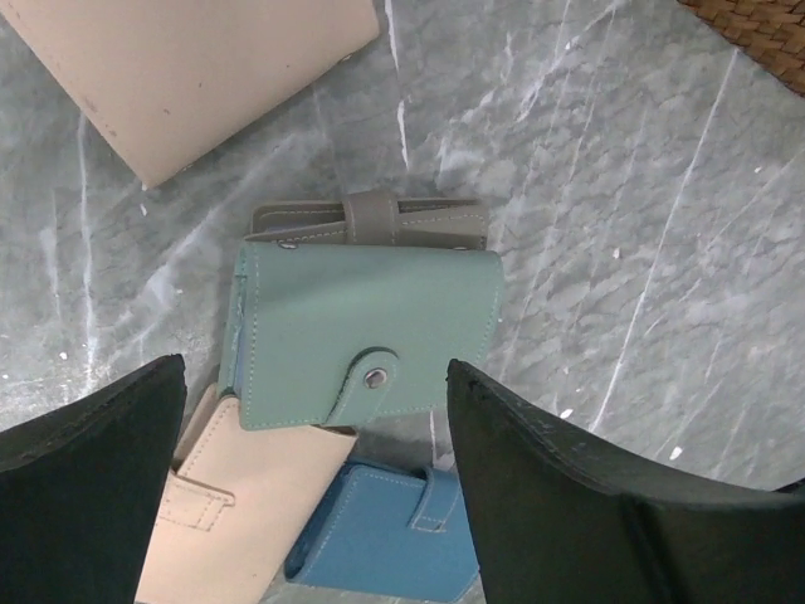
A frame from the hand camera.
What lateral direction should the gripper take to retreat from the card holder at x=370, y=326?
Options: left | right
Answer: left
Toward which side of the frame must the tan wallet at x=244, y=492 be moved to get to the blue wallet at x=383, y=542? Say left or right.
Options: right | left
Answer: right
Is the grey-brown wallet at x=370, y=220 located left or right of the gripper in the camera view?
Options: right | left
Answer: right
Relative to where the grey-brown wallet at x=370, y=220 is in the frame, is the blue wallet at x=383, y=542 up or down?
Options: down | up
Answer: down
